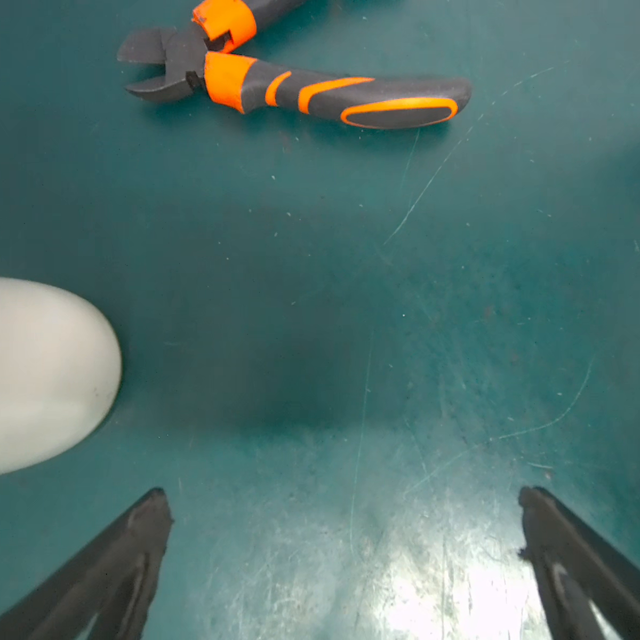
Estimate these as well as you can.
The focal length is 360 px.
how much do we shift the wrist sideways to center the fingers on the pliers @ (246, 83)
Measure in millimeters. Left 40 mm.
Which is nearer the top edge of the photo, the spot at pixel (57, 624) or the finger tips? The finger tips.
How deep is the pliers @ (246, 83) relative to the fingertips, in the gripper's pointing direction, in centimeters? 11.7 cm.
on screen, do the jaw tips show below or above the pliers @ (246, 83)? Below.
